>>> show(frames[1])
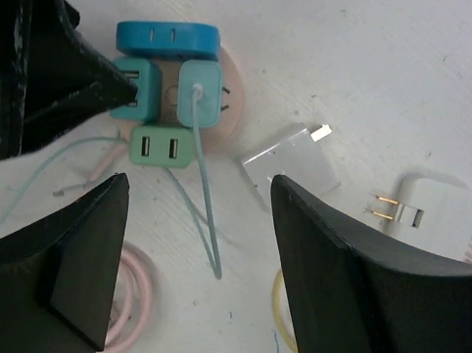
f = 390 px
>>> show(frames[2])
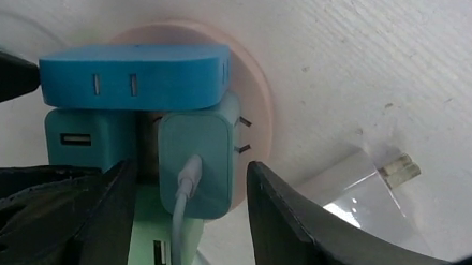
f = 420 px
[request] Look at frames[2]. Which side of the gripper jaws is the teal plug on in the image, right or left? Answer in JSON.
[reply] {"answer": "left"}
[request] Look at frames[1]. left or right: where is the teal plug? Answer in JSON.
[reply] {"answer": "left"}
